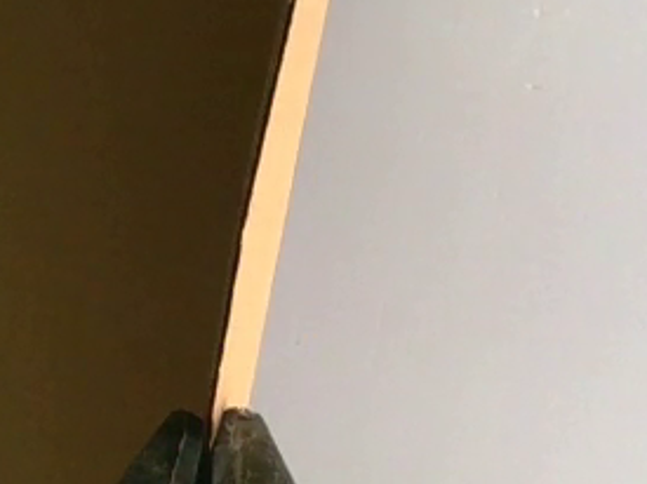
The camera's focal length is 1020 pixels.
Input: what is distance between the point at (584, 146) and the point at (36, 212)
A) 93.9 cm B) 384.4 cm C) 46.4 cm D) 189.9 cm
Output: C
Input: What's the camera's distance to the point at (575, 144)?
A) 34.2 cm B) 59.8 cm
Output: B
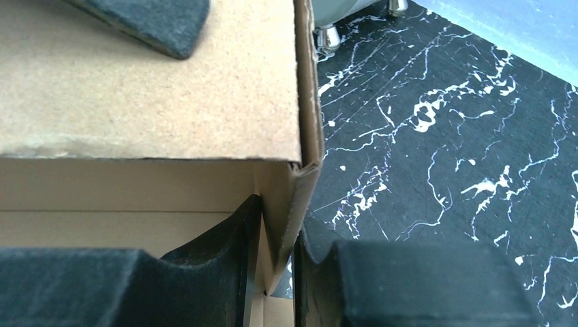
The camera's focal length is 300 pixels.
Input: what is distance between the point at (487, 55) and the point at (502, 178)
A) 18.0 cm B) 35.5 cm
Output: A
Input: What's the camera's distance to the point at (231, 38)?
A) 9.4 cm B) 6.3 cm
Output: B
